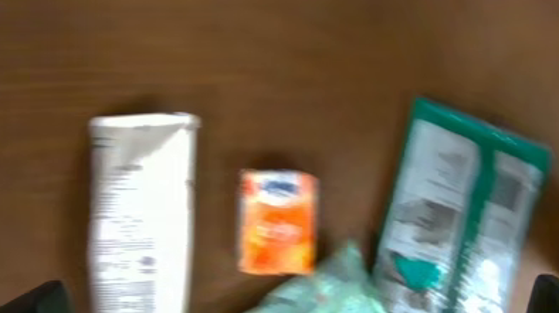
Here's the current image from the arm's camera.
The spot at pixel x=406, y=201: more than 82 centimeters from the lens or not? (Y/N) N.
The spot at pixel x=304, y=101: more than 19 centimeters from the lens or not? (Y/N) Y.
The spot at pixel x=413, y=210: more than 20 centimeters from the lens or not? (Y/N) Y.
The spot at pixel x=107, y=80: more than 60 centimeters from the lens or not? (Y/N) N.
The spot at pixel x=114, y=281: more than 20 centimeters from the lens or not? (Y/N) Y.
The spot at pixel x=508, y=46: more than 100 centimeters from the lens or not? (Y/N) N.
